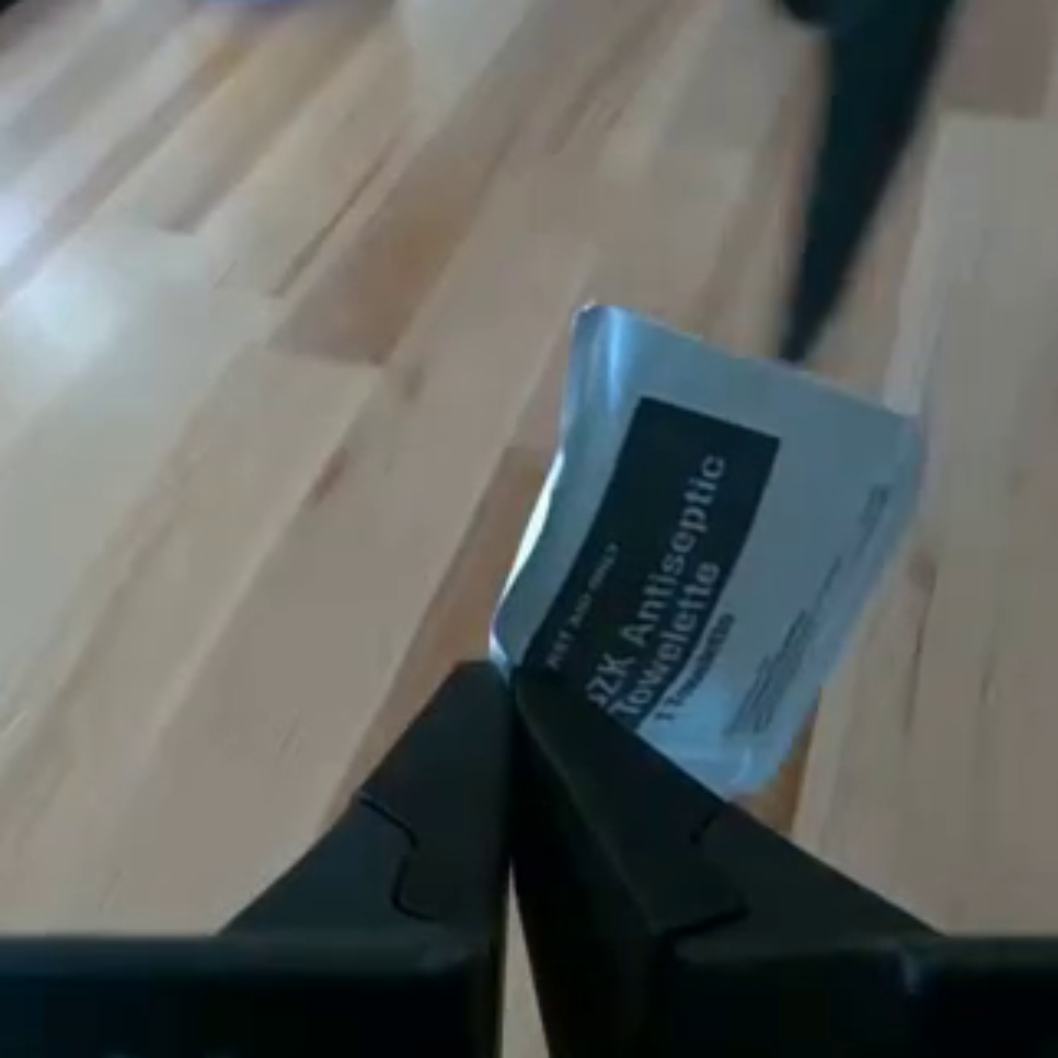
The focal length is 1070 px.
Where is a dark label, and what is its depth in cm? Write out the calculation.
Position in the image: (625, 629)
Edges: (588, 530), (720, 590)
Size in the image = √((720 − 588)² + (590 − 530)²) = 145 px
True size ≈ 1.6 cm
Distance from the camera = focal length × true size / size in the image = 1070 × 1.6 / 145 = 11.8 cm
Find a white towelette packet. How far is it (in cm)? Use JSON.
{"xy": [734, 478], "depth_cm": 10.8}
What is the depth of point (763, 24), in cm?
40.9
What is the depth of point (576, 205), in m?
0.34
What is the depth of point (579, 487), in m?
0.11
